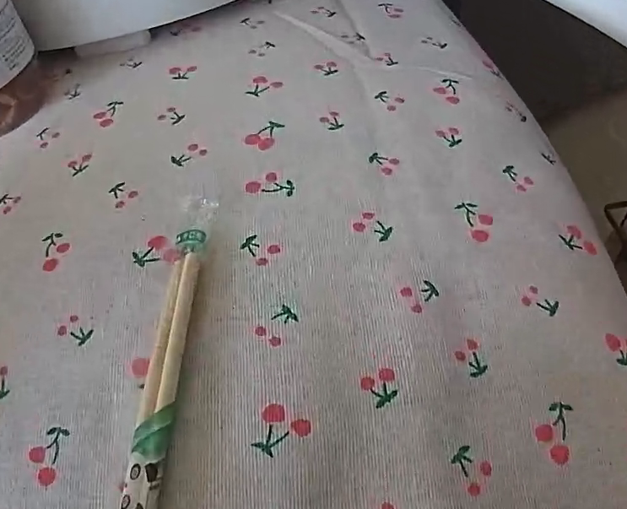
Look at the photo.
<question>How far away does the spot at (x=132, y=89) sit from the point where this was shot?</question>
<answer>~22.8 cm</answer>
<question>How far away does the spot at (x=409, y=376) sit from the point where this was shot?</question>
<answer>~14.3 cm</answer>
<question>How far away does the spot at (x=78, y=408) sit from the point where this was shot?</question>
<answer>~13.8 cm</answer>
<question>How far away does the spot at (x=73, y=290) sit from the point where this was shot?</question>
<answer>~16.2 cm</answer>
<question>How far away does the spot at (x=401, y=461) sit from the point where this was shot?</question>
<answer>~12.8 cm</answer>
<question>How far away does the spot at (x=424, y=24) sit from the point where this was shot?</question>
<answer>~25.8 cm</answer>
